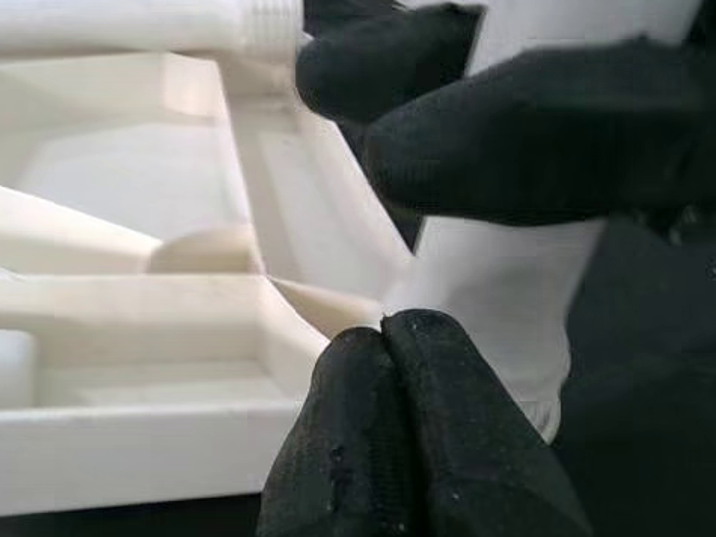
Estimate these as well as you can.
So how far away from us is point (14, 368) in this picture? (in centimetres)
About 14.2 centimetres.
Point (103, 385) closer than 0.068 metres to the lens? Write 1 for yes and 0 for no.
0
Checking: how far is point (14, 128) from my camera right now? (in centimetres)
About 29.1 centimetres.
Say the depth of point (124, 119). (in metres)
About 0.321 metres.
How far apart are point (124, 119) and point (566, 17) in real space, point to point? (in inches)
About 10.7 inches.
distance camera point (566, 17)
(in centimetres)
About 10.3 centimetres.
